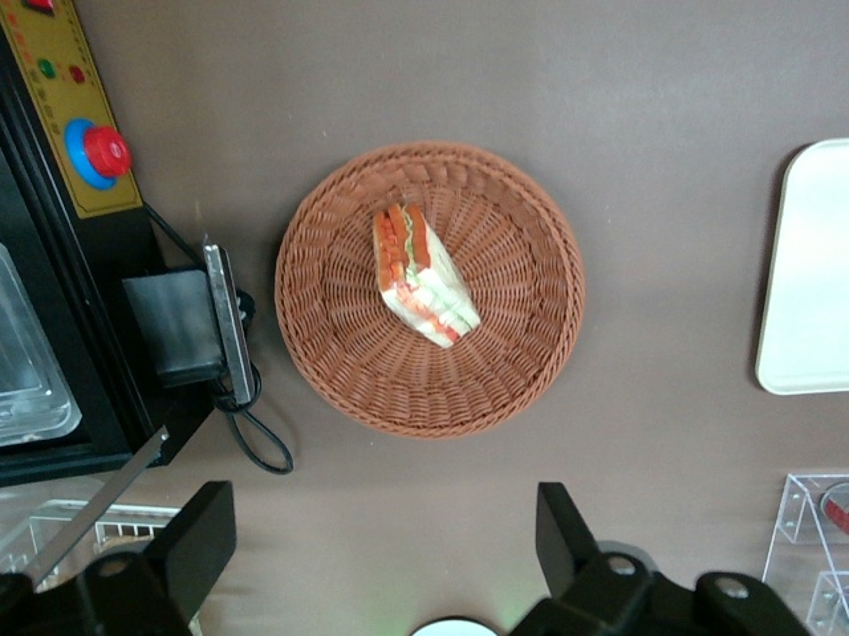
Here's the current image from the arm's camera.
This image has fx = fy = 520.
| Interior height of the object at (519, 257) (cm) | 4.4 |
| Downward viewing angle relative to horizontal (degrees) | 72 |
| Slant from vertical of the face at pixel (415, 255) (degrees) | 26 |
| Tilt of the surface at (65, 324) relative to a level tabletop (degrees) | 1 |
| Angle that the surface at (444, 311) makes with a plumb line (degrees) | 50 |
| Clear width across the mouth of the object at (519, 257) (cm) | 26.5 |
